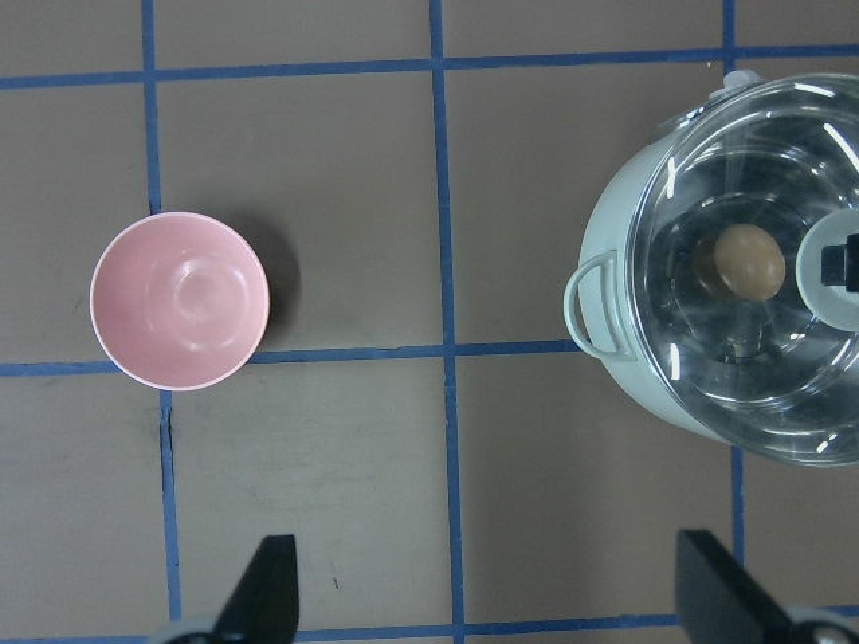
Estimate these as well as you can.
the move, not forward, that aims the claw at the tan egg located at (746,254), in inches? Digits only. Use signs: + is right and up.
8, 3
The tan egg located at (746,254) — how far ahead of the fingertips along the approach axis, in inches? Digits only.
11
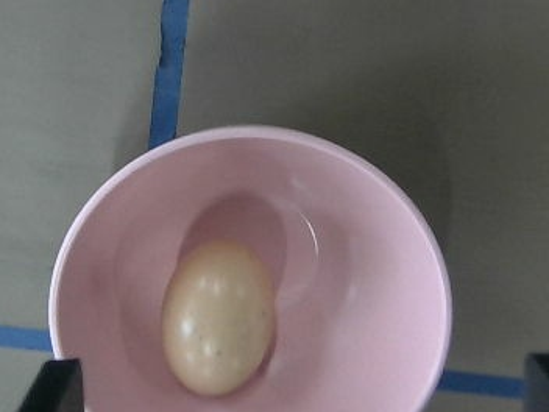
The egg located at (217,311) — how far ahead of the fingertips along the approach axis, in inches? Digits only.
4
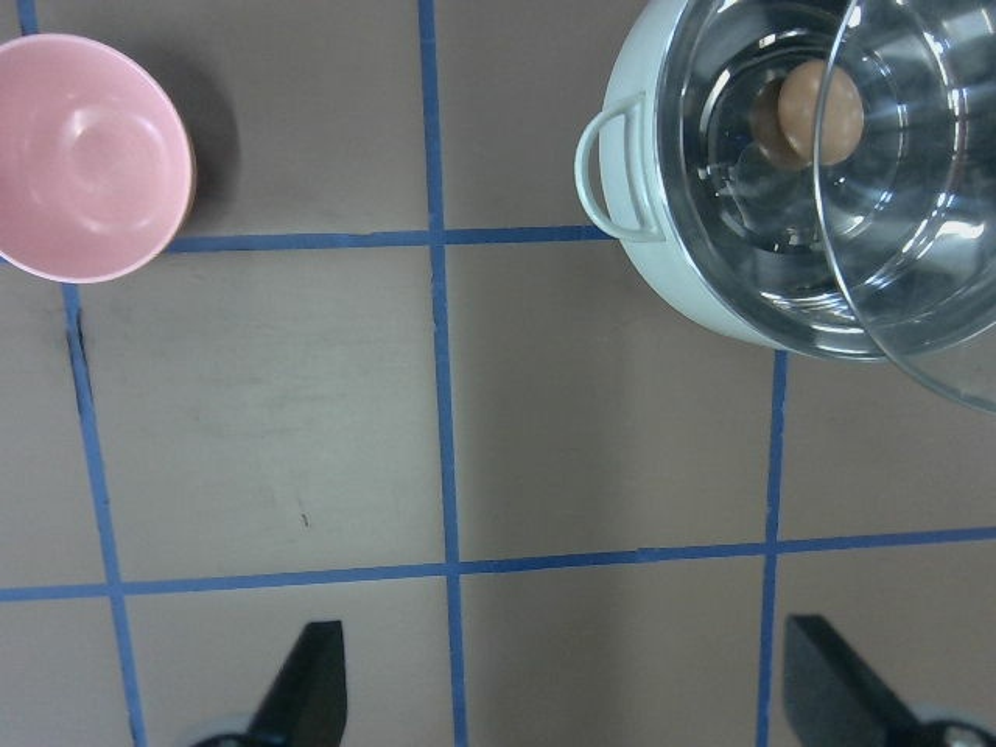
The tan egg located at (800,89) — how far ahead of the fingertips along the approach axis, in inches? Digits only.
10
